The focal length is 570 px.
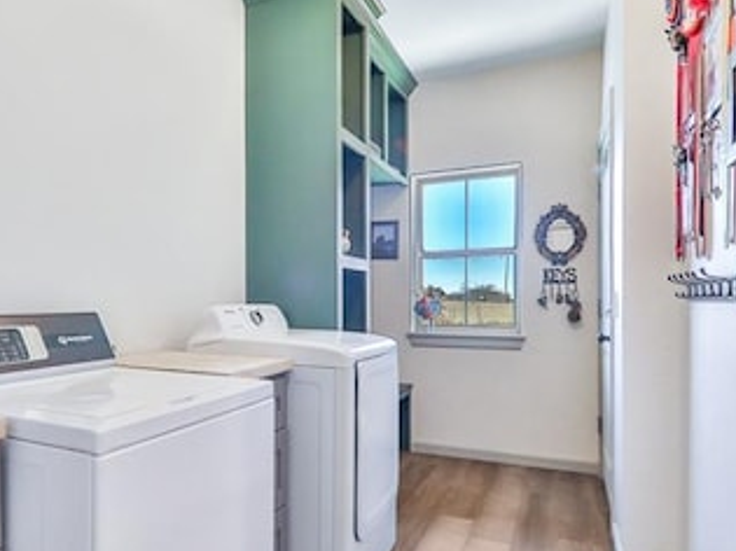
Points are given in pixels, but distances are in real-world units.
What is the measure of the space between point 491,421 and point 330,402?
2384mm

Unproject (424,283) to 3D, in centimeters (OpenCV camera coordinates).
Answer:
(34, 6, 432)

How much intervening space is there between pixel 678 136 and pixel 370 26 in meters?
1.56

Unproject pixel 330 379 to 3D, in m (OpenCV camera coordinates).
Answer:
(-0.15, 0.36, 1.95)

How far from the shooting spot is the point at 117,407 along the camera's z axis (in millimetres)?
1021

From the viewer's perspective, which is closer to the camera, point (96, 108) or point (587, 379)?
point (96, 108)

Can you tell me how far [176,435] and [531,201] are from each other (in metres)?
3.42

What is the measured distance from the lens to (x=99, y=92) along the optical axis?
6.01 ft

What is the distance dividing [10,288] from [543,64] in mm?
3628

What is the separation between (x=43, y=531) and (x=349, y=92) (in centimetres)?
267

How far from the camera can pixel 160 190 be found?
7.02 feet

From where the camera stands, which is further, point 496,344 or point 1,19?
point 496,344

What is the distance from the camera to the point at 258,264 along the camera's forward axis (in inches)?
110

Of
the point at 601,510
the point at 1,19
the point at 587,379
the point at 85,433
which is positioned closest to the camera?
the point at 85,433

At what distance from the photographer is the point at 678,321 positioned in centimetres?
239

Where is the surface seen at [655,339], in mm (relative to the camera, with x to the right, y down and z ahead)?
(1013, 245, 2404)

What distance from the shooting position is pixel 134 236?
199 cm

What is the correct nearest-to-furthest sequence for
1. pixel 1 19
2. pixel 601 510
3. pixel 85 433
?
1. pixel 85 433
2. pixel 1 19
3. pixel 601 510

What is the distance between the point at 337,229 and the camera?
2693 mm

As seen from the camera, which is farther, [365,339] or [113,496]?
[365,339]

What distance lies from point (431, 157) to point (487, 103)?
0.49 metres

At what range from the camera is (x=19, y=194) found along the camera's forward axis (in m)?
1.50

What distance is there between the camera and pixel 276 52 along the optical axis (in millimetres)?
2778
